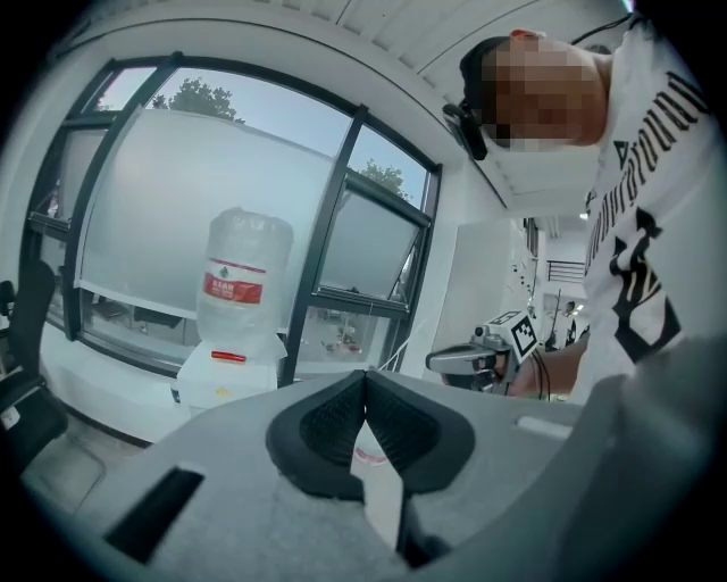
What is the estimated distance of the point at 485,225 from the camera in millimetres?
1032

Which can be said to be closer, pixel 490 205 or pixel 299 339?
pixel 299 339

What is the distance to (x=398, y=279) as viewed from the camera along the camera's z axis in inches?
61.41

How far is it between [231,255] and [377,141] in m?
1.507

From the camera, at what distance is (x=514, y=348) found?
0.203m

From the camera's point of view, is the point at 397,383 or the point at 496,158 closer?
the point at 397,383

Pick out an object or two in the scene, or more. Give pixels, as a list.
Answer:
- water jug (242,279)

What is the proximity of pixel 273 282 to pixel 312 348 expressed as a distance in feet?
3.259

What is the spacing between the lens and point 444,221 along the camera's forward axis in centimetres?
135.0

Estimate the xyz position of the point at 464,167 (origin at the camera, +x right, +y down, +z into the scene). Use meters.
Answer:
(0.927, -1.099, 1.245)

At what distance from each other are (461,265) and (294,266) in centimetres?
114.9

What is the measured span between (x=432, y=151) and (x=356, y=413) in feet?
6.498

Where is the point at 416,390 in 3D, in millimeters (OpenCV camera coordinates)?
(25, 48, 72)

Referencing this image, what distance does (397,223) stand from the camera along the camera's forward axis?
1375 mm

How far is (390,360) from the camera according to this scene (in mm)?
1476

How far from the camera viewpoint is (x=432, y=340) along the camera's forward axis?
1219 millimetres

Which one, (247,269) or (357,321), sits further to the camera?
(357,321)

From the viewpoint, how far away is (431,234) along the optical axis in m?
1.431
